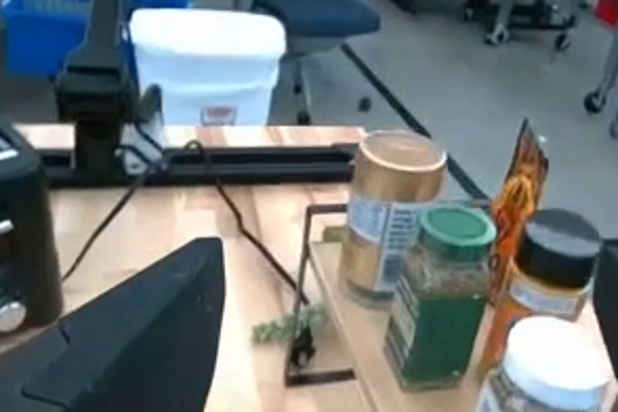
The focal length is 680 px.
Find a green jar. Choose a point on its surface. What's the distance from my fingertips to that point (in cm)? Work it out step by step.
Where the fingertips would meet: at (416, 271), depth ≈ 10.9 cm
Green jar: at (438, 305), depth ≈ 37.7 cm
Forward = object depth - fingertip depth = 37.7 - 10.9 = 26.8 cm
Right of the fingertips ≈ 3.8 cm
Down from the fingertips ≈ 6.5 cm
Distance = √(forward² + right² + down²) = √(26.8² + 3.8² + 6.5²) = 27.8 cm
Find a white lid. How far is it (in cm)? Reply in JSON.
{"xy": [553, 362], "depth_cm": 28.7}
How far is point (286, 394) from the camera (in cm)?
58.3
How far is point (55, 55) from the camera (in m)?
2.088
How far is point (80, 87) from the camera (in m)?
0.760
